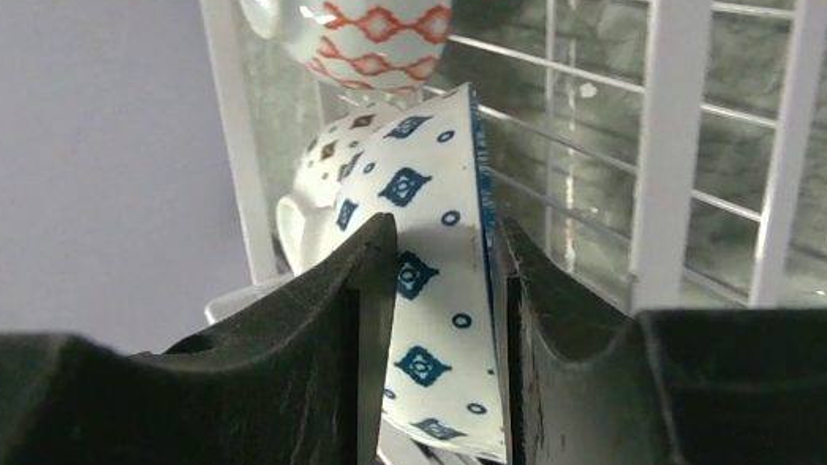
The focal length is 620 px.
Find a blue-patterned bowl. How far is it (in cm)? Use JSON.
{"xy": [419, 170], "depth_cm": 16.3}
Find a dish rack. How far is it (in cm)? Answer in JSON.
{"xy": [680, 38], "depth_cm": 9.9}
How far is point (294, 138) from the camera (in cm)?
56.1
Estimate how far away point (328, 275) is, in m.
0.102
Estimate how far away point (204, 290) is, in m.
0.757
